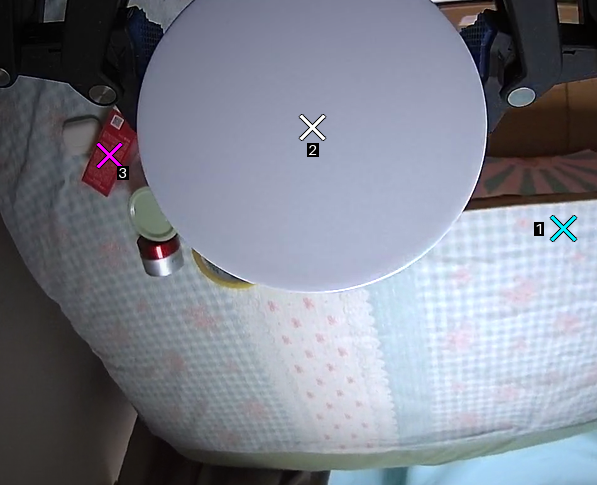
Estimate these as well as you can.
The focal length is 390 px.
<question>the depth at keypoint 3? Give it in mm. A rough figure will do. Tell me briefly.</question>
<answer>Approximately 393 millimeters.</answer>
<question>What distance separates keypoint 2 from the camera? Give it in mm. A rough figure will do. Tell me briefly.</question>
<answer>Looks like 60 millimeters.</answer>
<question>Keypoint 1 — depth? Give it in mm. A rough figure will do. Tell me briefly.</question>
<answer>Roughly 391 millimeters from the viewpoint.</answer>
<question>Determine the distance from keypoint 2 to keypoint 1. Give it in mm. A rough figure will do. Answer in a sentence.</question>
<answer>I'd say 460 millimeters.</answer>
